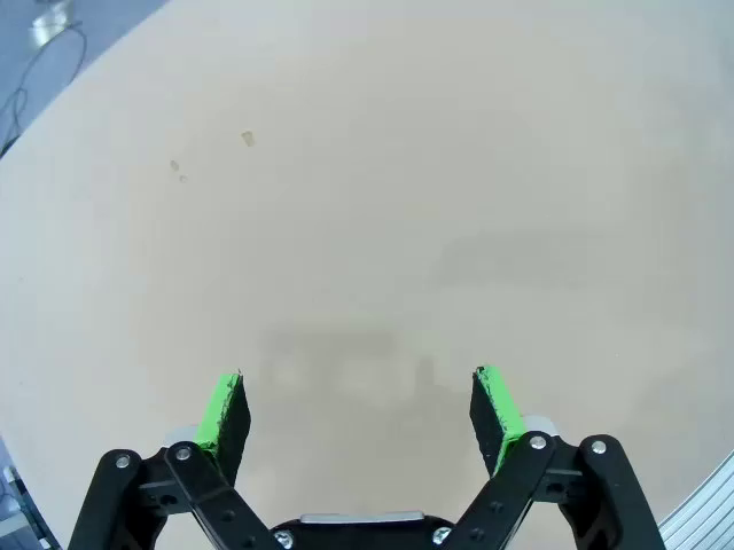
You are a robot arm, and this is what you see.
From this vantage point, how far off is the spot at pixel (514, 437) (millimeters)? 99 mm
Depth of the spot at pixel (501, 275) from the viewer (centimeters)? 25.9 cm
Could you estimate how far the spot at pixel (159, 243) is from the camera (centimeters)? 28.2 cm
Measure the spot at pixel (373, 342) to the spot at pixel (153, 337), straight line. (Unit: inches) 6.2 in
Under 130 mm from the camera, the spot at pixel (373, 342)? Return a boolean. false
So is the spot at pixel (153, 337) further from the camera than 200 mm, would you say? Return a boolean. true
